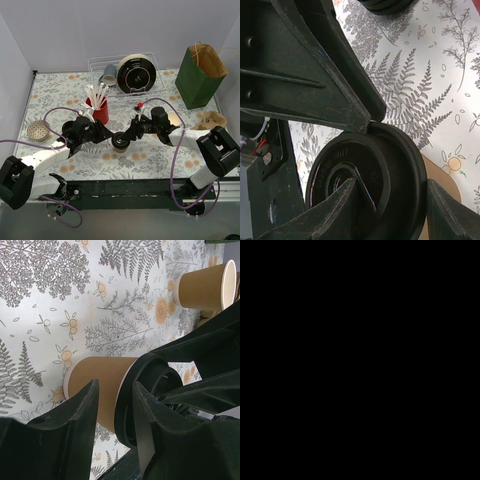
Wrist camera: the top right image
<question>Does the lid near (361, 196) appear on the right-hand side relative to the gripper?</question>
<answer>No</answer>
